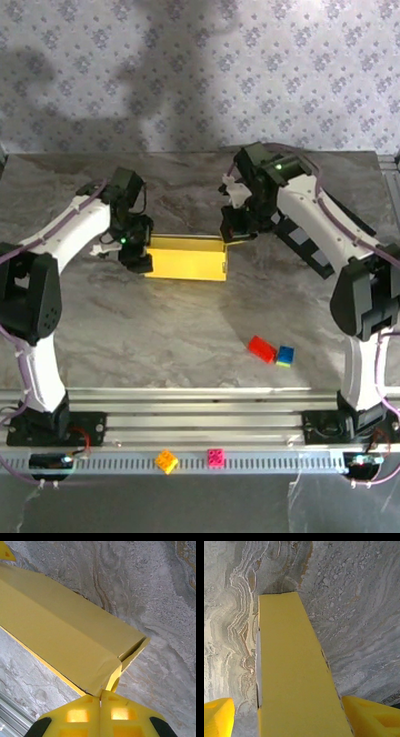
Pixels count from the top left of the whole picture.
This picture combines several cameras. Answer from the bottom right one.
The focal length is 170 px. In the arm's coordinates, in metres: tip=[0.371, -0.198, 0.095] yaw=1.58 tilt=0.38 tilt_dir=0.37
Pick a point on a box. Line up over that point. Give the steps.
Box: pixel (292, 668)
Going straight down, the gripper lands at: (273, 619)
Offset right in the image ≈ 0.003 m
Offset up in the image ≈ 0.029 m, ignoring height (the point only appears below the landing spot because of the viewpoint)
Image right, in the arm's axes = (cos(yaw), sin(yaw)) = (cos(1.58), sin(1.58)) = (-0.009, 1.000)
Image up, in the arm's axes = (-sin(yaw), cos(yaw)) = (-1.000, -0.009)
Move = offset right × image right + offset up × image up = 0.003 × (-0.009, 1.000) + 0.029 × (-1.000, -0.009) = (-0.029, 0.003) m
Target = tip + move = (0.371, -0.198) + (-0.029, 0.003) = (0.342, -0.195) m
Length of the move = √((-0.029)² + 0.003²) = 0.029 m
Lined up to begin with (within 0.02 m)? 0.029 ≥ 0.02, so no
